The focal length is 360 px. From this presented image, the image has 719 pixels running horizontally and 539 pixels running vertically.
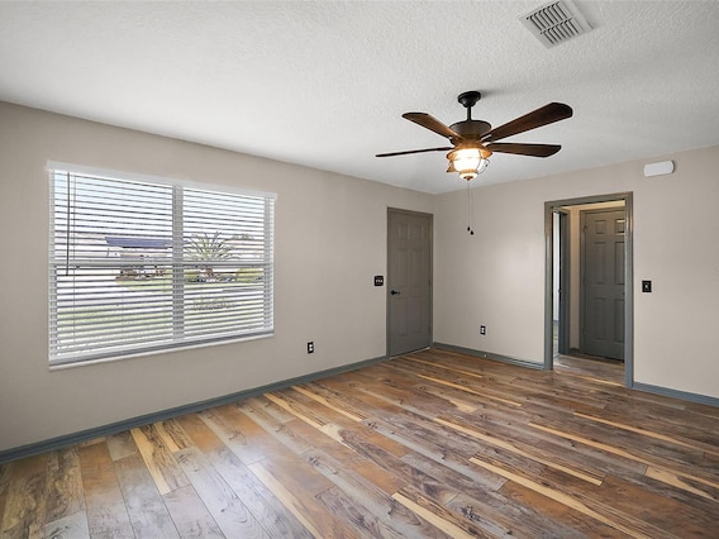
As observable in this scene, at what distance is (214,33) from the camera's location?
1777mm

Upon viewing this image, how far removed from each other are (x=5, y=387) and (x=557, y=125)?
454 cm

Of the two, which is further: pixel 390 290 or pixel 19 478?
pixel 390 290

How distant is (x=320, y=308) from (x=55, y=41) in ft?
10.3

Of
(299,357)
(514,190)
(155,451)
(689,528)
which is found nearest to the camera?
(689,528)

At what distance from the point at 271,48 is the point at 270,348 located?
284 centimetres

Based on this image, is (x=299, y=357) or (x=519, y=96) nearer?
(x=519, y=96)

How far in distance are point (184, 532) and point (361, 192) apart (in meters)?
3.83

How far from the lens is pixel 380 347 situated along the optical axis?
16.3 feet

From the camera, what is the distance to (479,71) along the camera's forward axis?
2110 mm

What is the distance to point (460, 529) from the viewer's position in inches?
72.6

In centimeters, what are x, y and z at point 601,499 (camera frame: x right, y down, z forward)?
(139, 131, 207)

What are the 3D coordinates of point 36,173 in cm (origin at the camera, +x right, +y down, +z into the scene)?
(-232, -69, 257)

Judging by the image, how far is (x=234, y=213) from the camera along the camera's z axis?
3.62 m

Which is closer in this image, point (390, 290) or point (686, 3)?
point (686, 3)

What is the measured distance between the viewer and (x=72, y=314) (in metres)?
2.75

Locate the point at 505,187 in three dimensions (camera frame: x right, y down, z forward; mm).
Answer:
(1996, -1117, 4932)

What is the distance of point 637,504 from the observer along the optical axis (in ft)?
6.67

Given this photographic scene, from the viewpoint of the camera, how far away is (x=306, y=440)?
9.09ft

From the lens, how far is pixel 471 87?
230 cm

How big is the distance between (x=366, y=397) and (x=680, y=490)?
2.38m

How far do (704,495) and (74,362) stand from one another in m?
4.27

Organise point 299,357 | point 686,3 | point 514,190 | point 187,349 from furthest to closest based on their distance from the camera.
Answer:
point 514,190
point 299,357
point 187,349
point 686,3
